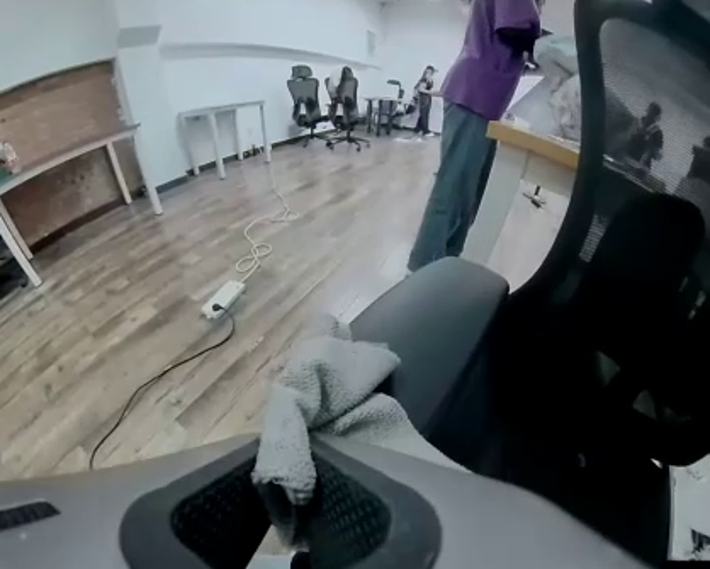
What's the z-distance of the grey cloth at pixel [323, 389] from the camera? Tell me briefly. 0.1 m.
What's the z-distance of the surface at [376, 196] from the camera? Tell me briefly. 2.2 m.
What's the z-distance of the surface at [389, 270] from the camera? Tell me briefly. 1.3 m.
What's the z-distance of the surface at [342, 196] from the camera? Tell me briefly. 2.1 m.
What's the z-distance of the surface at [330, 114] from the camera? Tell me briefly. 3.4 m.
